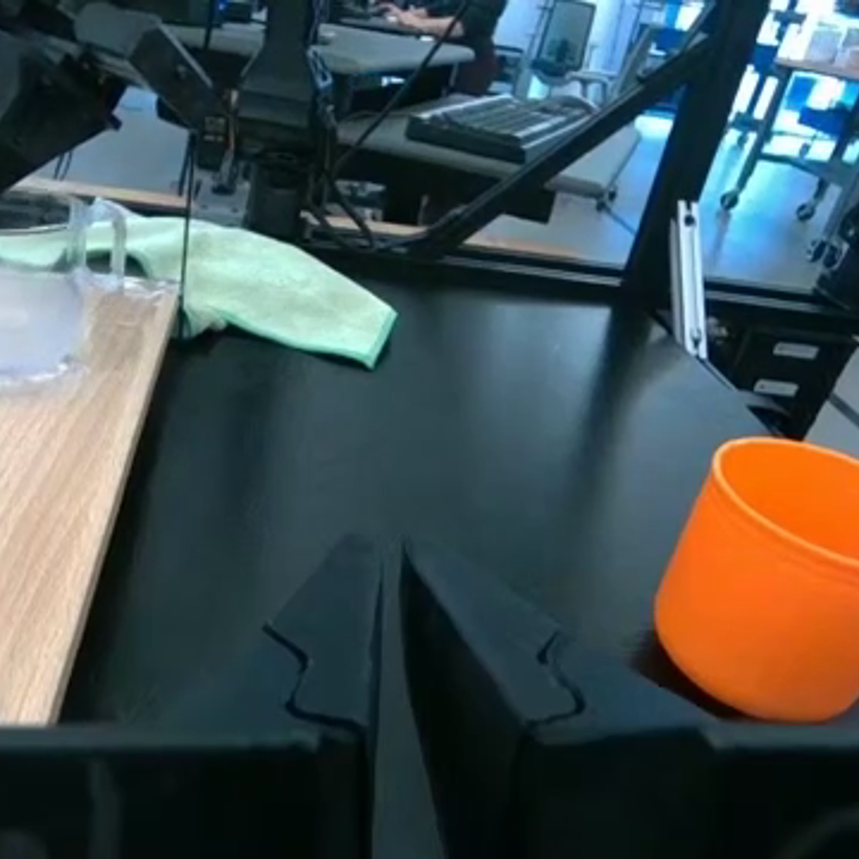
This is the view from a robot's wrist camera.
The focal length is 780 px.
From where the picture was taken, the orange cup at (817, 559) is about 26.3 centimeters away.
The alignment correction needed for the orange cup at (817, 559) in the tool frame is 16.0 centimeters right and 7.4 centimeters down.
